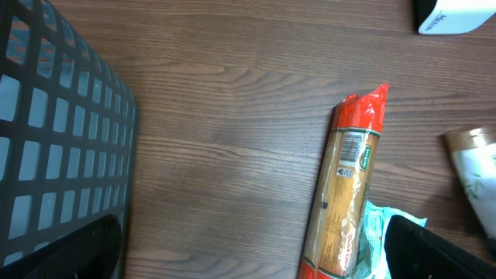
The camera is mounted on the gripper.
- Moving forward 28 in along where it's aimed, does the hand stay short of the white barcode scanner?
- no
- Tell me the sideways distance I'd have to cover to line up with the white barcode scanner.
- right 11.0 in
